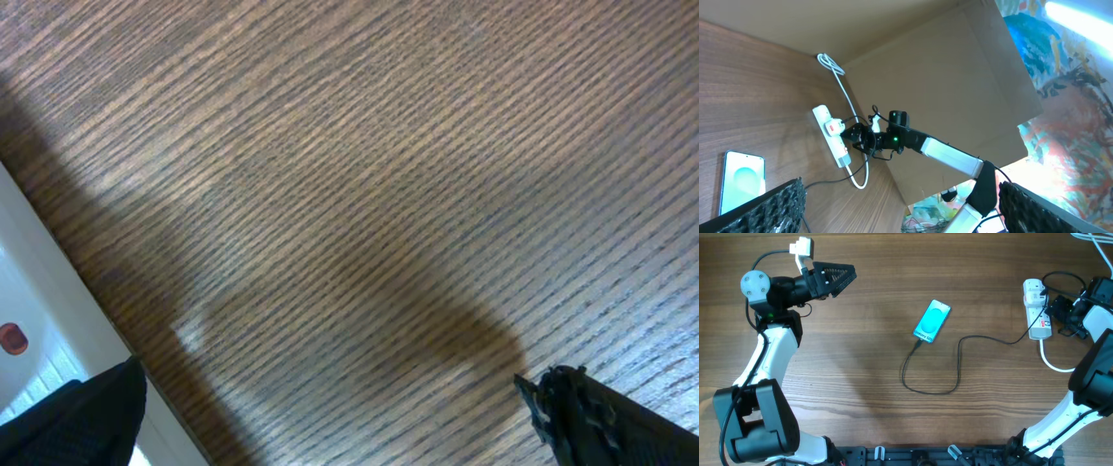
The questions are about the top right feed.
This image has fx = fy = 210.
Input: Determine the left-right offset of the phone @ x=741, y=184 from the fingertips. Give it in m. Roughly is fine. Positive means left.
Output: 0.27
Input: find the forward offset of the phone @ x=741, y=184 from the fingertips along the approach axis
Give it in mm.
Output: 184
